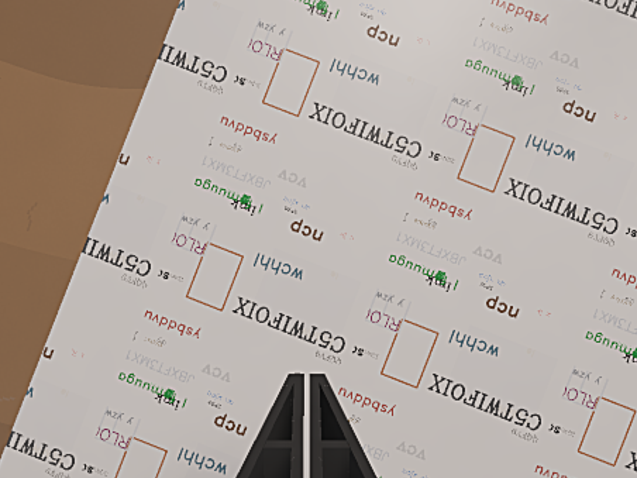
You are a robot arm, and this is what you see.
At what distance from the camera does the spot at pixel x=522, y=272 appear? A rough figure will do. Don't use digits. eighteen centimetres
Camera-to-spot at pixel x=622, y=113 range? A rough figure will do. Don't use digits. eighteen centimetres
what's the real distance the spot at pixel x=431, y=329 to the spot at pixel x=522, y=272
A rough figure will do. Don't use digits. three centimetres
